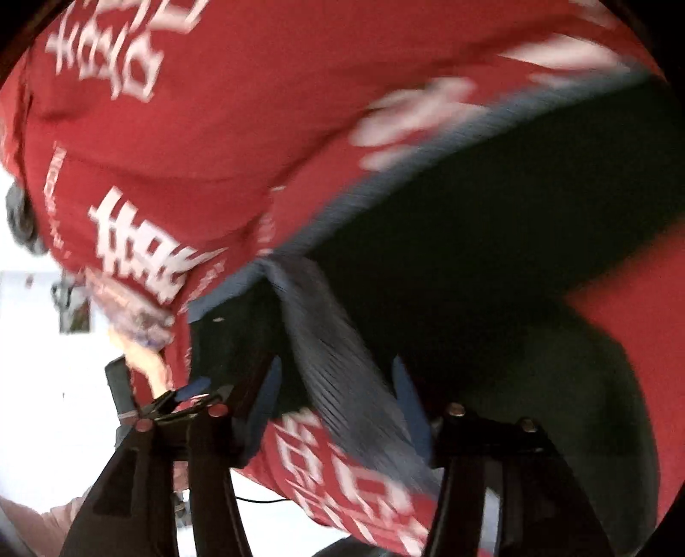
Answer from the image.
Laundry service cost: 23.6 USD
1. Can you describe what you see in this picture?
My gripper is over a black garment with a grey band, which lies on red cloth printed with white characters.
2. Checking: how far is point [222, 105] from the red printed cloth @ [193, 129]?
5.2cm
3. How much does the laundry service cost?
The laundry service costs 23.6 USD.
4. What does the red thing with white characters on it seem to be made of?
It seems to be made of soft woven fabric.
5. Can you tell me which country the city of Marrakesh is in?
Morocco
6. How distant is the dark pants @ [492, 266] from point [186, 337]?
66.4cm
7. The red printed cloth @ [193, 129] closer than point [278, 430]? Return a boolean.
True
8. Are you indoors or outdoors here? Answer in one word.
Indoors
